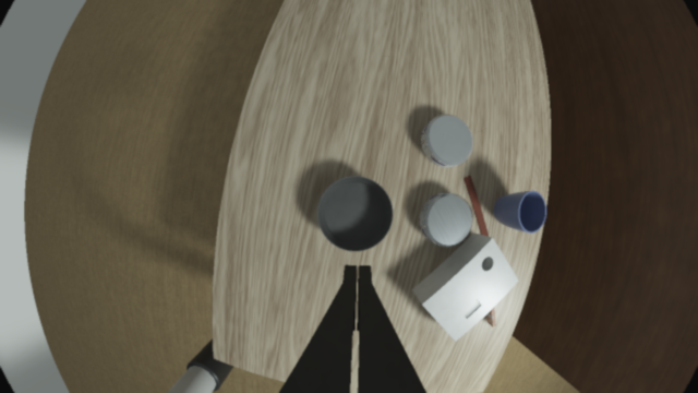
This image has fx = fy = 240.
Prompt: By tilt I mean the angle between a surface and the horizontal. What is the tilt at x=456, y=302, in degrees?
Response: 0 deg

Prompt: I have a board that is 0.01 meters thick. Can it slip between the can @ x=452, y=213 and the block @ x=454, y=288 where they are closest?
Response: yep

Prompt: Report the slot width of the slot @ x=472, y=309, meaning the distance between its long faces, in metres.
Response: 0.02 meters

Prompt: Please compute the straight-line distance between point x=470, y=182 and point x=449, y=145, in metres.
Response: 0.08 meters

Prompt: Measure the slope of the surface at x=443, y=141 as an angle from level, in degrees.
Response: 0 deg

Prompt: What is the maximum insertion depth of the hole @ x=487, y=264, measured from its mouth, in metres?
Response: 0.02 meters

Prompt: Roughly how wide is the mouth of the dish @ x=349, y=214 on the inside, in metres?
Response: 0.11 meters

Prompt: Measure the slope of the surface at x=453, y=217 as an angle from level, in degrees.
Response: 0 deg

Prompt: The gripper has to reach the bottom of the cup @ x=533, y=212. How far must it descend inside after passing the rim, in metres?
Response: 0.08 meters

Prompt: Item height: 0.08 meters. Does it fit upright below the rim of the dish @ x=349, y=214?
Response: nope

